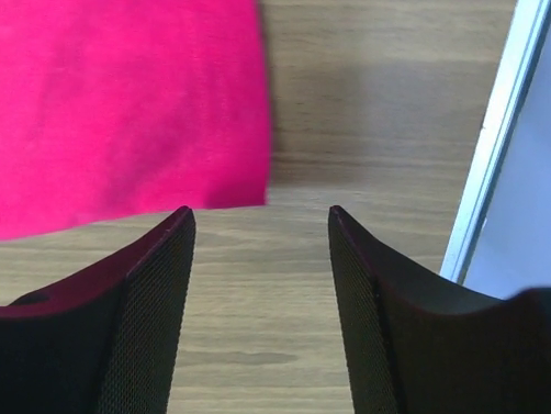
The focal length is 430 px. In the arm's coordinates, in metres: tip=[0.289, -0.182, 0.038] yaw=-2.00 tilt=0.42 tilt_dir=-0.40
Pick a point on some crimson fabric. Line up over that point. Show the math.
Crimson fabric: pixel (93, 85)
Going straight down, the gripper lands at: (261, 182)
Error right in the image ≈ -0.059 m
Error up in the image ≈ 0.040 m
Image right, in the arm's axes = (cos(yaw), sin(yaw)) = (cos(-2.00), sin(-2.00)) = (-0.416, -0.909)
Image up, in the arm's axes = (-sin(yaw), cos(yaw)) = (0.909, -0.416)
Move = error right * image right + error up * image up = -0.059 * (-0.416, -0.909) + 0.040 * (0.909, -0.416) = (0.061, 0.037) m
New position = tip + move = (0.289, -0.182) + (0.061, 0.037) = (0.350, -0.145) m
Length of the move = sqrt(0.061^2 + 0.037^2) = 0.071 m
Lined up before moving (within 0.02 m)? 0.071 >= 0.02, so no
